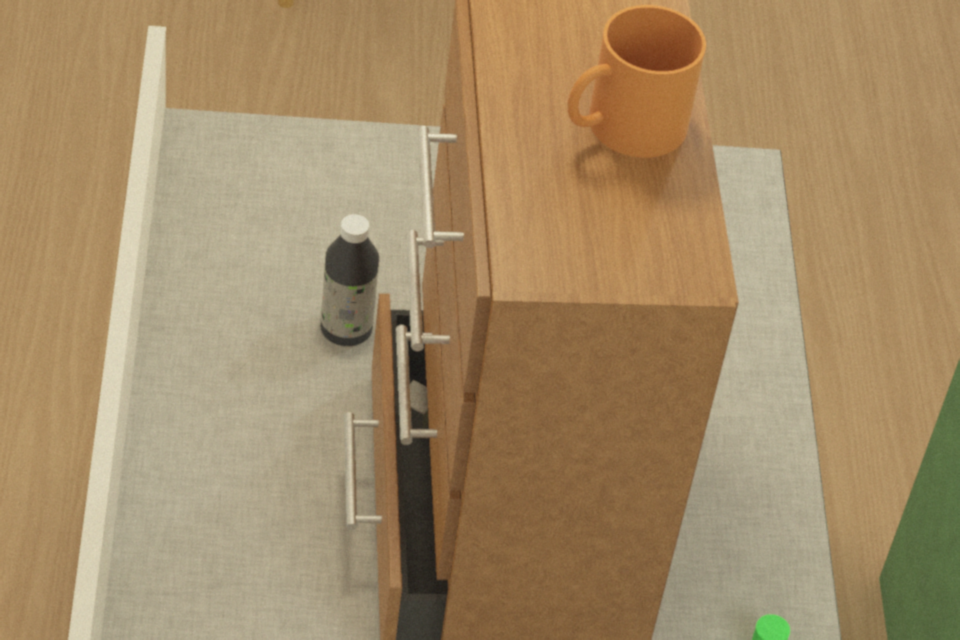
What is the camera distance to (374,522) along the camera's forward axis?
8.175 feet

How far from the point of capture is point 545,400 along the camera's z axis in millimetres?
2144

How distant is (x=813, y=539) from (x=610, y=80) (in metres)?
0.705

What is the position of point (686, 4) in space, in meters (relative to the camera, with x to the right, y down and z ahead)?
(0.195, -0.298, 2.324)

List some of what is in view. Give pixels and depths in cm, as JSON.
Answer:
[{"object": "mug", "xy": [637, 95], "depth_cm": 212.5}]

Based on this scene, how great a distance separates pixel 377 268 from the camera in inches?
105.56

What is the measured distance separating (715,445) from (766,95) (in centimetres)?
181.5

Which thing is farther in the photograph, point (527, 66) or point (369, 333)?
point (369, 333)

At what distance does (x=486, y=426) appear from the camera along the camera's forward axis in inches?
85.27

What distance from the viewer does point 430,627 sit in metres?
2.420

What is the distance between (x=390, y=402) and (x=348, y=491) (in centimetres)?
10.0

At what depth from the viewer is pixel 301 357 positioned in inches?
107.43

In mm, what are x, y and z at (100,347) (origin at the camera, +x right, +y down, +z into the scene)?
(-596, 43, 3866)

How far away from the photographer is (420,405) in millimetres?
2636

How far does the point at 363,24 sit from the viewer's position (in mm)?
4439

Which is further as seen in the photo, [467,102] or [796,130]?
[796,130]

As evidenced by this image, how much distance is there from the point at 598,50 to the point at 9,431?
1.735 meters

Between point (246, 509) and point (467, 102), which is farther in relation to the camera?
point (246, 509)
